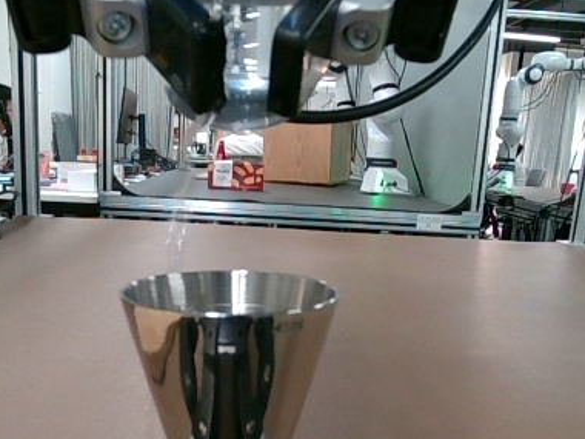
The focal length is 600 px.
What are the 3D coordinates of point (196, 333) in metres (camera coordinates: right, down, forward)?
(-0.017, 0.021, 0.106)

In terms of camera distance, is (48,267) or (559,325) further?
(48,267)

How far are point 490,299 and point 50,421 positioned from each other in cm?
55.6

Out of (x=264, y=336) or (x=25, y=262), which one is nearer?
(x=264, y=336)

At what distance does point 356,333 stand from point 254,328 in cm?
46.7

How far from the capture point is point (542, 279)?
886mm

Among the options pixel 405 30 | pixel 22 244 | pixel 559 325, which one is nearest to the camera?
pixel 405 30

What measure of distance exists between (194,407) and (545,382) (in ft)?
1.401

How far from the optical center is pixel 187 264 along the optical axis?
84.0 cm

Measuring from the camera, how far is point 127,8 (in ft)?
0.633

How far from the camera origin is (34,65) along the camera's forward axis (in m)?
1.161

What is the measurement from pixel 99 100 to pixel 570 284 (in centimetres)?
141.1

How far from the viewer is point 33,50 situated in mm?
206

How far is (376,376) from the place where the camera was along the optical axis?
451mm

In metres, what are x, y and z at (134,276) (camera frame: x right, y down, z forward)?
(-0.198, 0.072, 0.741)

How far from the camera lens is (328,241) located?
1159 mm

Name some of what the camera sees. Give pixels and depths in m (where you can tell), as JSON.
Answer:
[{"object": "jigger", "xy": [230, 364], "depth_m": 0.107}, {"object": "glass", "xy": [234, 2]}]

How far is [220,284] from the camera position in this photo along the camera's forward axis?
0.149 metres
